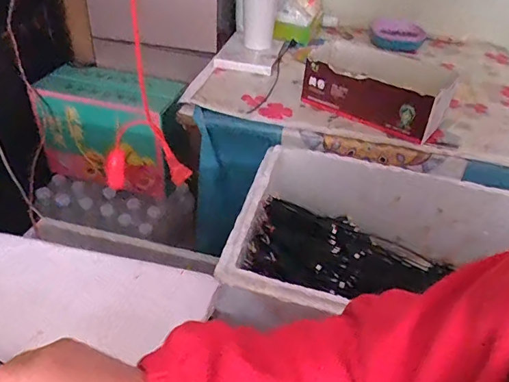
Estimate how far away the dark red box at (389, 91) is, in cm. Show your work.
Opposite edges: (305, 63), (446, 110)
Physical span ~ 28.4 cm
Apparent span = sqrt((446 - 305)**2 + (110 - 63)**2) = 149 px
Focal length ~ 460 px
Depth = focal length * physical span / apparent span = 460 * 28.4 / 149 = 87.7 cm
